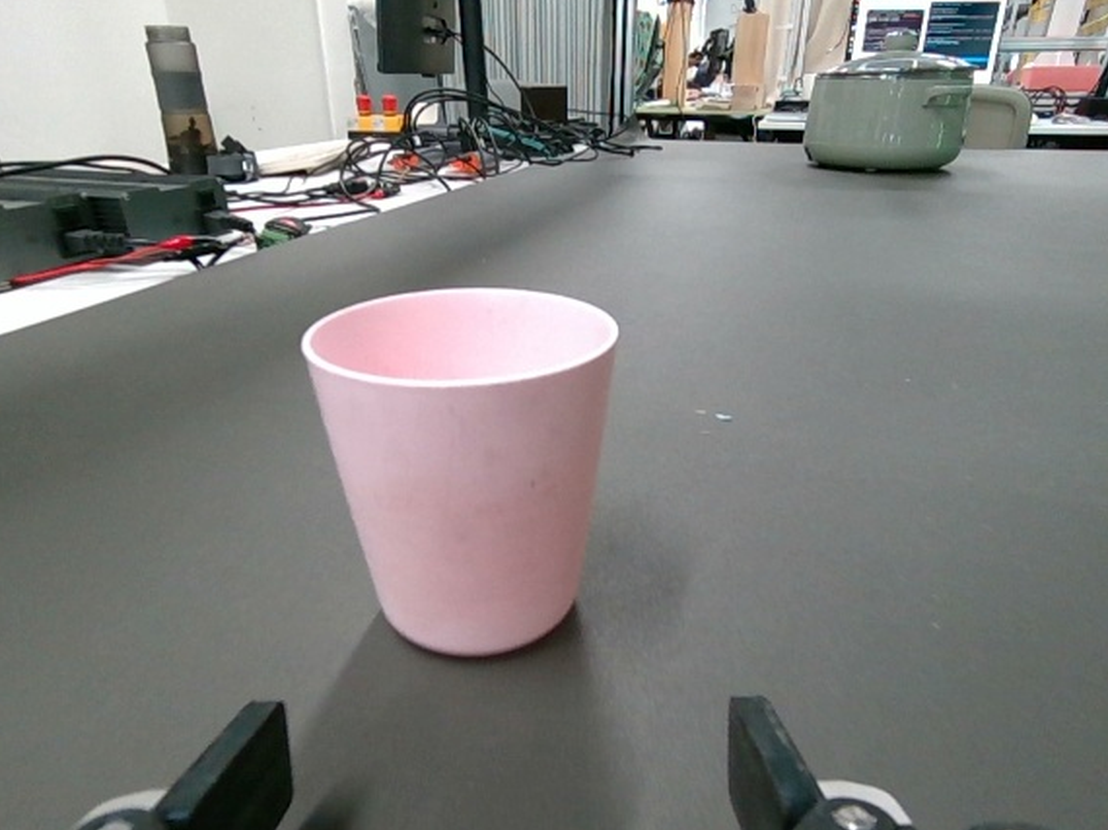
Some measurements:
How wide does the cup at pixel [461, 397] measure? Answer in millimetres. ~62mm
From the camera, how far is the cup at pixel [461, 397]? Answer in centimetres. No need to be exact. ~15cm
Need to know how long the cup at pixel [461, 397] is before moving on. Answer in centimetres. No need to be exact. ~10cm
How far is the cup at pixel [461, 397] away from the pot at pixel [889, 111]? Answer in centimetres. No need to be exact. ~121cm
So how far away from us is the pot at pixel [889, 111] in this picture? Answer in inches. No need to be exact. ~44in
